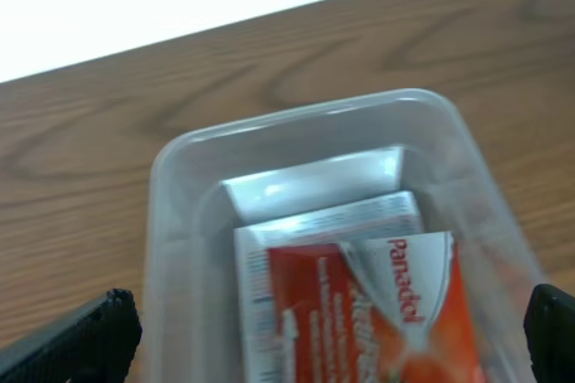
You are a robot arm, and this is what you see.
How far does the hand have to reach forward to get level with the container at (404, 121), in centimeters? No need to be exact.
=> 11
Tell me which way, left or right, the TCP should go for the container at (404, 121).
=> right
